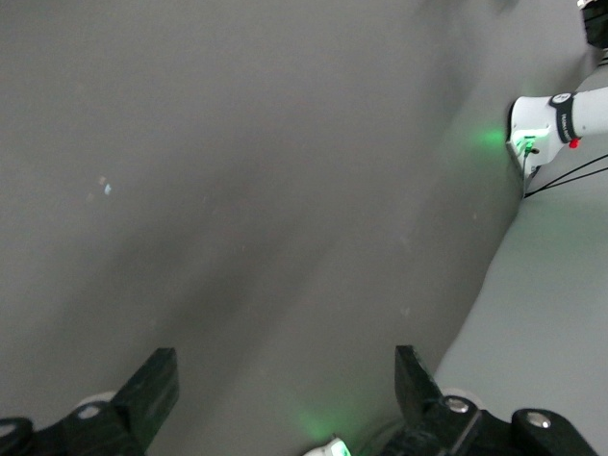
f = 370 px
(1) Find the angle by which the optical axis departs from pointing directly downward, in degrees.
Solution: 38 degrees.
